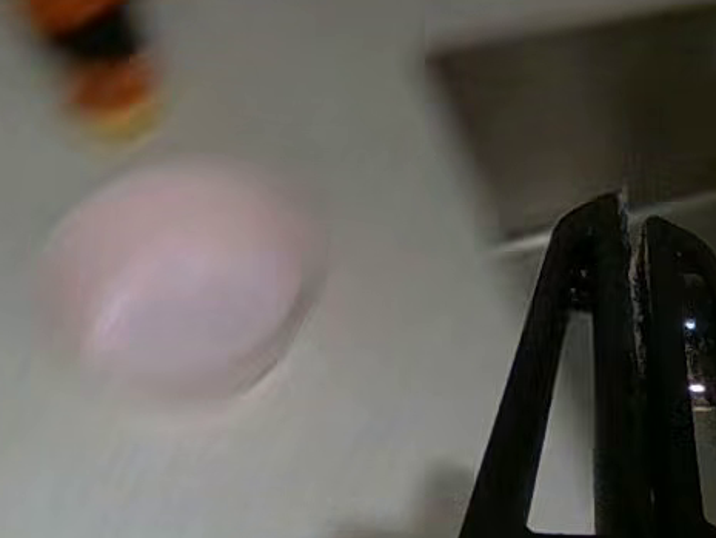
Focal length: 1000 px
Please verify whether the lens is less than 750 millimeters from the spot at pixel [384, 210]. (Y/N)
Y

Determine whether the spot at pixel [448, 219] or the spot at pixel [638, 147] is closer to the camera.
The spot at pixel [448, 219], it seems.

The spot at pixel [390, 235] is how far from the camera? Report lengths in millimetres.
The depth is 549 millimeters.

